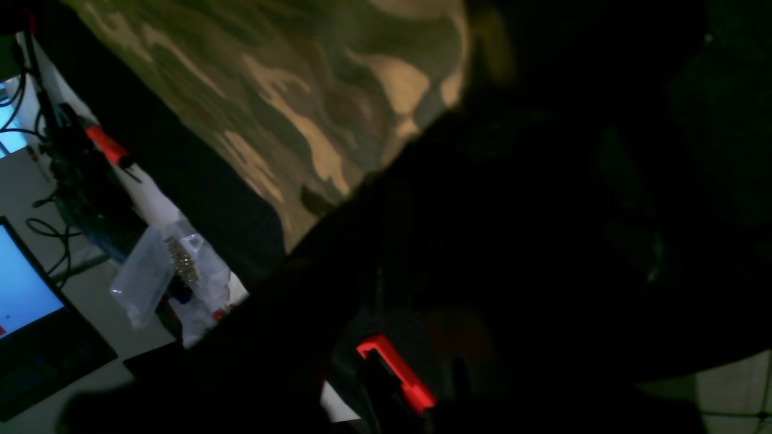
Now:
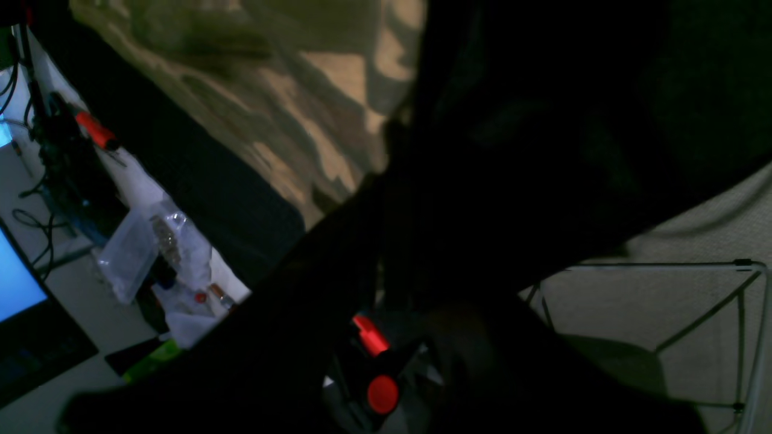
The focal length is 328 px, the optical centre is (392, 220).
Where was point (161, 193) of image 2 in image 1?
[176, 213]
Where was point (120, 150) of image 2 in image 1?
[135, 167]
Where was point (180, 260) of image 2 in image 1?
[197, 280]
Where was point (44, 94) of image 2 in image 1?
[54, 105]
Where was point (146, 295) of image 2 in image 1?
[164, 307]
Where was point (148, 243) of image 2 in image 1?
[164, 262]
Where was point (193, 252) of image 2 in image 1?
[212, 274]
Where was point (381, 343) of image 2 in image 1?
[427, 398]
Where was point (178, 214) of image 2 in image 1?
[195, 236]
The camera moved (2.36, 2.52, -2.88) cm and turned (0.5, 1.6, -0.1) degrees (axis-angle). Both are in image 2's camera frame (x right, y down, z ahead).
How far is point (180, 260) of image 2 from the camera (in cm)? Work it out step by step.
Match in image 1: (197, 280)
Lens distortion: small
With the camera's turn undone = (197, 280) rotated by (-0.5, -1.6, 0.1) degrees = (184, 284)
Shift in y = 284 − 260 = 24 px
Pixels from centre = 284 − 220 = 64 px
Depth = (focal length × move down − pixels from centre × move ahead) / shift = (328 × 2.52 − 64 × (-2.88)) / 24 = (826.56 − (-184.32)) / 24 = 1010.88 / 24 = 42.1 cm
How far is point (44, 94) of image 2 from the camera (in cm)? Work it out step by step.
Match in image 1: (54, 105)
Lens distortion: too large to triangulate
Depth ≈ 48.5 cm
